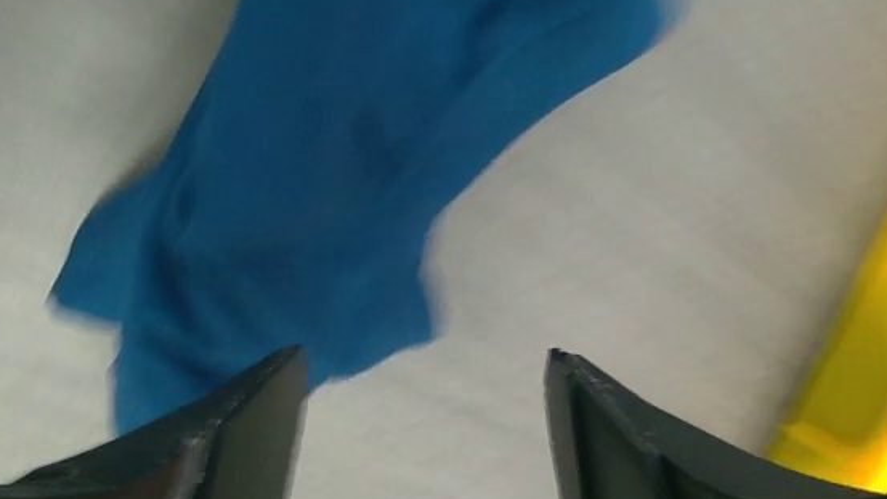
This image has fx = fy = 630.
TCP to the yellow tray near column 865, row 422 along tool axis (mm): 52
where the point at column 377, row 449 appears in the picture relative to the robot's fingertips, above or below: below
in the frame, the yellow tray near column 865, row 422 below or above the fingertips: below
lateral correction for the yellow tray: right
